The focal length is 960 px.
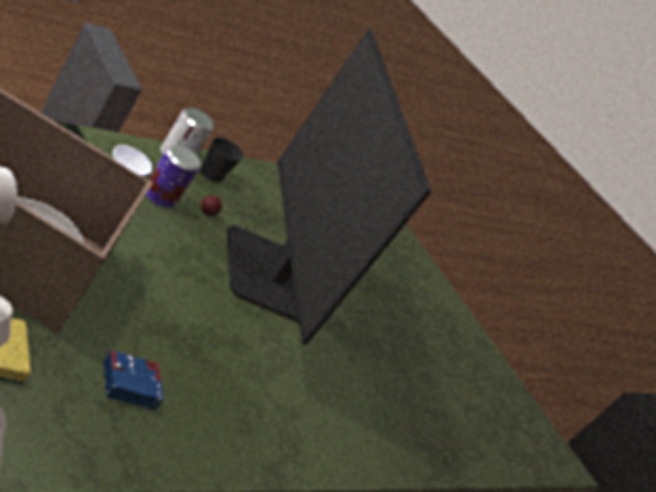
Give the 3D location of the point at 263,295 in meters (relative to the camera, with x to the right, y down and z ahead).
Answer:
(-0.119, 0.093, 1.841)

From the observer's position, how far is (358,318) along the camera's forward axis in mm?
1988

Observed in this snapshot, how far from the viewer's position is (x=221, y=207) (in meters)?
1.943

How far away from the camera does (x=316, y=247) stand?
5.736 ft

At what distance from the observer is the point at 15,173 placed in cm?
162.0

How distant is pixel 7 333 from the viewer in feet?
2.948

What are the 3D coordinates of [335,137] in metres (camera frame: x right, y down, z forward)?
(0.014, -0.205, 1.864)

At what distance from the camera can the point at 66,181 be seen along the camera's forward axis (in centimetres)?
161.6

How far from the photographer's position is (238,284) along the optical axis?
181.9 cm

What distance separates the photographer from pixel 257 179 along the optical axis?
85.99 inches

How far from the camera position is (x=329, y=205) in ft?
5.809
